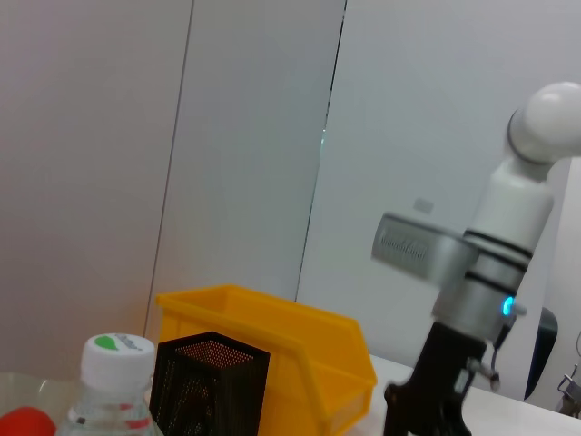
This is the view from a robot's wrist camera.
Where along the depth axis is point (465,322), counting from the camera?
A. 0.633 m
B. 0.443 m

B

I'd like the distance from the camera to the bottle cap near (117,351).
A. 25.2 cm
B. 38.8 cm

A

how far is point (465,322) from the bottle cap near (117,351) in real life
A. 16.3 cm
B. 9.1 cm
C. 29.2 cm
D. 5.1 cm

C

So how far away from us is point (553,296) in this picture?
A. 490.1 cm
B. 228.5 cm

B

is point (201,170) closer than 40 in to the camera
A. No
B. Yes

B

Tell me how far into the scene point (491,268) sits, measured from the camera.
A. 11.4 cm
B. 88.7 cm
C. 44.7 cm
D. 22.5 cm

C

